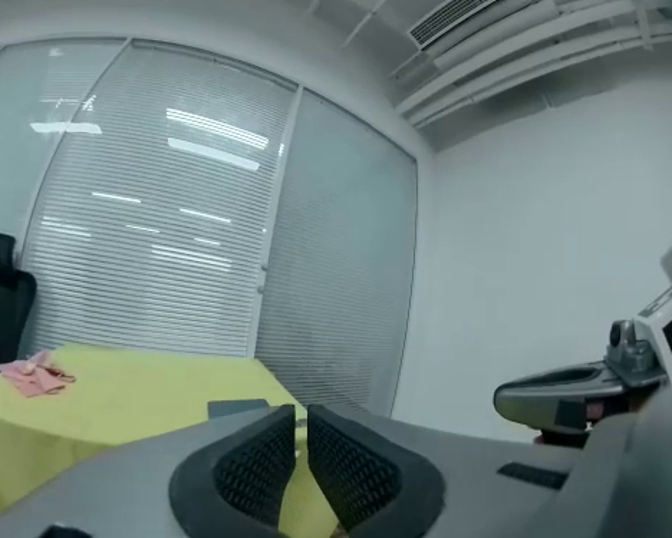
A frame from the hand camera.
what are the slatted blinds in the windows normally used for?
They are used to block light and give privacy.
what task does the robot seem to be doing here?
It seems to be a tabletop handling task, possibly involving the pink cloth, but the exact step isn't clear.
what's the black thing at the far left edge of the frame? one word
Chair
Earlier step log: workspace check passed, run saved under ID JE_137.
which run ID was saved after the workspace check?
Run ID JE_137
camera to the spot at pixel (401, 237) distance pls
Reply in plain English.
1.53 m from the camera.
